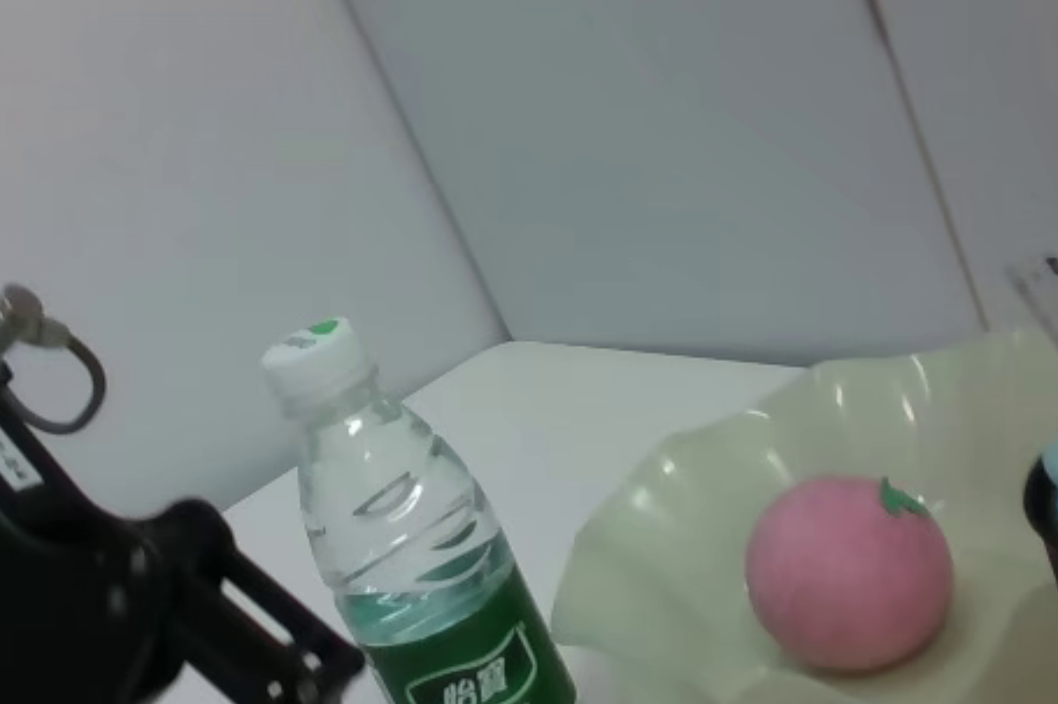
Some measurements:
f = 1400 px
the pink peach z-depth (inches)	17.2
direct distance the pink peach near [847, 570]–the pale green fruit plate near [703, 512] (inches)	3.8
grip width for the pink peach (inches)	2.5
